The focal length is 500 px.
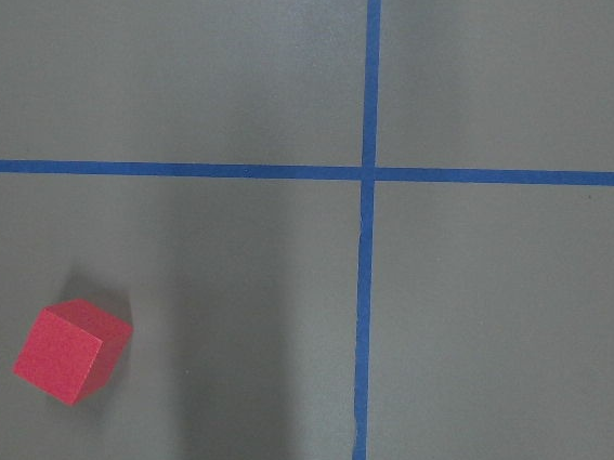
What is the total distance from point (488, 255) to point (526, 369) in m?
0.088

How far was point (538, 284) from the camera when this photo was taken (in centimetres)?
37.2

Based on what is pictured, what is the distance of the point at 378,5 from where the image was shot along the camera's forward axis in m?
0.374

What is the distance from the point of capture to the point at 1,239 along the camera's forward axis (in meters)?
0.390

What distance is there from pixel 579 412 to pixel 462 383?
0.284 ft

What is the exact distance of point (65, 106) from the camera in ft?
1.268

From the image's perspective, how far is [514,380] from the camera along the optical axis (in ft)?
1.225

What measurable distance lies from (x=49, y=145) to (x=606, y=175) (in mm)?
423

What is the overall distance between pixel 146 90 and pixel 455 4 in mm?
243

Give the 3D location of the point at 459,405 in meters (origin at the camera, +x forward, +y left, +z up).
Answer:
(0.375, -0.113, -0.130)

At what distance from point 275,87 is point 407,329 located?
20.9 cm

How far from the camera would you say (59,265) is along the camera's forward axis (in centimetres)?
38.9

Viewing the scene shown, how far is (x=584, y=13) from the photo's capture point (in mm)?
367

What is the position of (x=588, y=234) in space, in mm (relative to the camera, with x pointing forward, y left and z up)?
(369, -206, -3)

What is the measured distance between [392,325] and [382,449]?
0.094m

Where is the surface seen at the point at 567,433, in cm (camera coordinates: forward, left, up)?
(37.2, -19.1, -14.9)

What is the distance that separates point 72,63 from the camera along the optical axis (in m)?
0.386

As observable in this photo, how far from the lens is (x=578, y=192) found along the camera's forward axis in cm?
36.9
